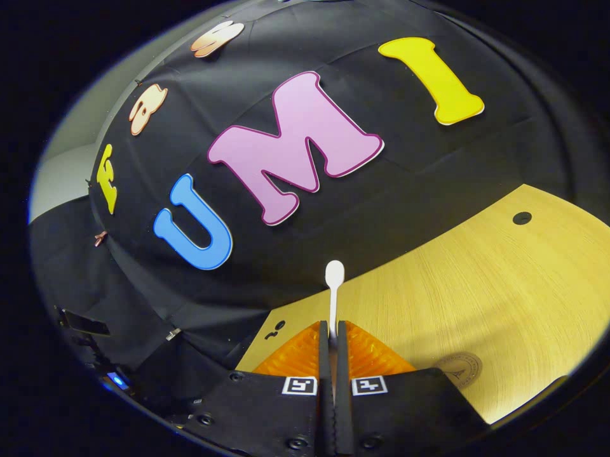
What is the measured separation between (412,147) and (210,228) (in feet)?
2.030

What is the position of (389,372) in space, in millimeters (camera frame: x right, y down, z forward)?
(36, 74, 64)

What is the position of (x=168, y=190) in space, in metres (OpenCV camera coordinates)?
(-0.452, -0.145, 0.550)

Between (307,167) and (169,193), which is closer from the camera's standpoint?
(307,167)

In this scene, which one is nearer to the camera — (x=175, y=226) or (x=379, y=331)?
(x=379, y=331)

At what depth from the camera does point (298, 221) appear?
0.546 meters

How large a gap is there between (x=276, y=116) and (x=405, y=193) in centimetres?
38.1

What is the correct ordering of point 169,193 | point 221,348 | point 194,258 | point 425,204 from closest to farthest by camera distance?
point 425,204 < point 169,193 < point 194,258 < point 221,348

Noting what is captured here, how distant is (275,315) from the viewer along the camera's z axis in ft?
2.452

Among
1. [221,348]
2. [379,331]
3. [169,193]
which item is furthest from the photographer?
[221,348]

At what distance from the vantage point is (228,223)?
1.901 feet

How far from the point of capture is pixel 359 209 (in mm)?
504

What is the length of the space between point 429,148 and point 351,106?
0.218 metres

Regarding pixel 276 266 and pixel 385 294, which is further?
pixel 276 266

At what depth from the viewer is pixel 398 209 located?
19.06 inches

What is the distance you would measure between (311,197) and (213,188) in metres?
0.281

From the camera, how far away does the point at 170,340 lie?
62.9 centimetres

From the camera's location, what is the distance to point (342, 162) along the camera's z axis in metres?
0.448

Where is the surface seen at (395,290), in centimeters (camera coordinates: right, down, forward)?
(23.1, 18.2, 46.4)

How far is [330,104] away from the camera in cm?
37.9

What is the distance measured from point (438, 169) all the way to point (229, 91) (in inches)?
23.02

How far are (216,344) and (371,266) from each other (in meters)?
0.850

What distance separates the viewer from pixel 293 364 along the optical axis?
7.9 cm
